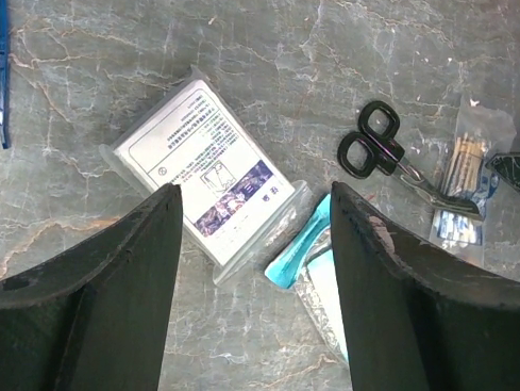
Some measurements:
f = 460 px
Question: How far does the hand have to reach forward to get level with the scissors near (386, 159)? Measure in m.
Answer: Approximately 0.130 m.

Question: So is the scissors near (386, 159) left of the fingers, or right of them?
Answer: Right.

